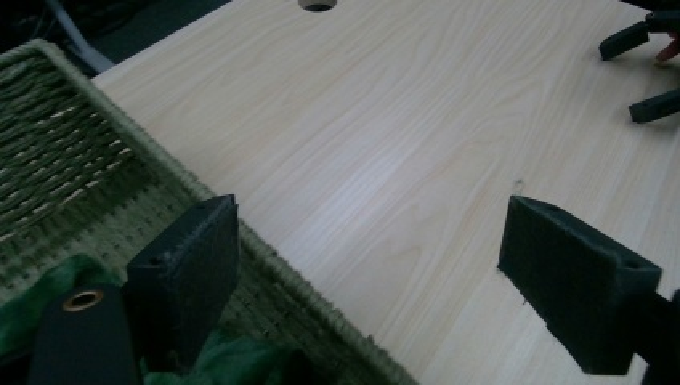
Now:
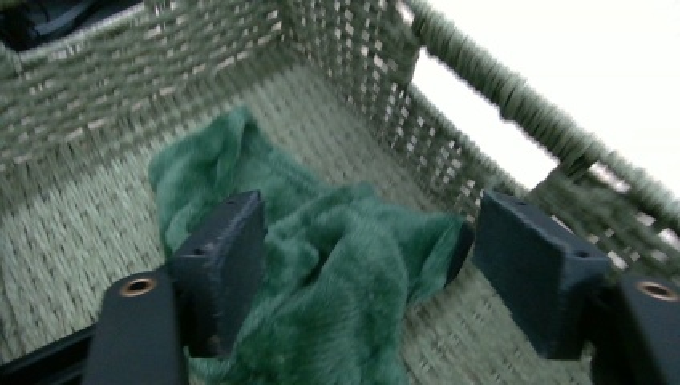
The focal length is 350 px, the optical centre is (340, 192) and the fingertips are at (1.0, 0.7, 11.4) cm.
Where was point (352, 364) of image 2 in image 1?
out of view
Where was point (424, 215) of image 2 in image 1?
[257, 350]
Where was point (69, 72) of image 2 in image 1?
out of view
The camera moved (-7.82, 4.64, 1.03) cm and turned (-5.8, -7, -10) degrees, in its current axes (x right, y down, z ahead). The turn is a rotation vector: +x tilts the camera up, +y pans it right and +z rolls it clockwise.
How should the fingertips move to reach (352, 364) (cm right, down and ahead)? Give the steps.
In image 1: out of view, so can't triangulate
Estimated depth: about 14.8 cm
Right of the camera = (x - centre x) * depth / focal length = (352 - 340) * 14.8 / 350 = 0.5 cm
Down from the camera = (y - centre y) * depth / focal length = (364 - 192) * 14.8 / 350 = 7.3 cm
Offset = (right, down, depth) - fingertips = (0.5, 7.3, 14.8) - (1.0, 0.7, 11.4) = (-0.5, 6.6, 3.4) cm
Between the fingers? no
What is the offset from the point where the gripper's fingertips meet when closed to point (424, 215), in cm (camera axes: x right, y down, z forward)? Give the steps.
In image 1: (257, 350)
Lens distortion: small
Corrected for the turn = (257, 350) rotated by (5.8, 7, 10) degrees = (282, 294)
Parallax in x = 282 - 424 = -142 px
Pixels from centre = 282 - 340 = -58 px
Depth = (focal length * move right - pixels from centre * move ahead) / parallax = (350 * (-7.82) - (-58) * 1.03) / (-142) = (-2737 - (-59.74)) / (-142) = -2677.26 / (-142) = 18.9 cm
Right of the camera = (x - centre x) * depth / focal length = (424 - 340) * 18.9 / 350 = 4.5 cm
Down from the camera = (y - centre y) * depth / focal length = (215 - 192) * 18.9 / 350 = 1.2 cm
Offset = (right, down, depth) - fingertips = (4.5, 1.2, 18.9) - (1.0, 0.7, 11.4) = (3.5, 0.5, 7.5) cm
Between the fingers? no
